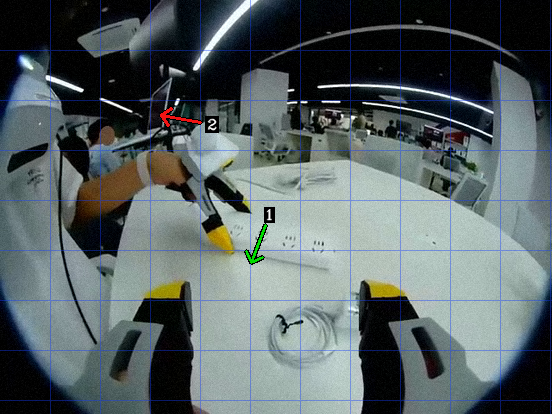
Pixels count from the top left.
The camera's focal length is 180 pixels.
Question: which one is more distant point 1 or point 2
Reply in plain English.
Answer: Point 2 is deeper.

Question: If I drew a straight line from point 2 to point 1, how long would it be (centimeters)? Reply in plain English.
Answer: That's roughly 75.3cm.

